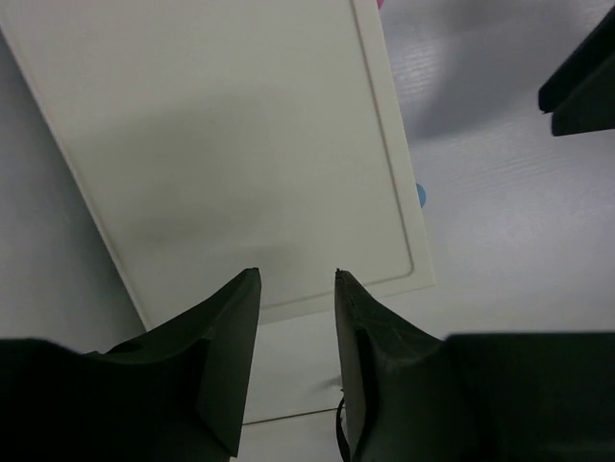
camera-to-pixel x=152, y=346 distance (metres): 0.075
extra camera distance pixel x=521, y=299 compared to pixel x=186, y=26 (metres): 0.206
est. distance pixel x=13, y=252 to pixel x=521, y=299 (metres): 0.503
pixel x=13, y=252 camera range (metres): 0.365
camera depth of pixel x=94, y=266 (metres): 0.415
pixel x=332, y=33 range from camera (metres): 0.165
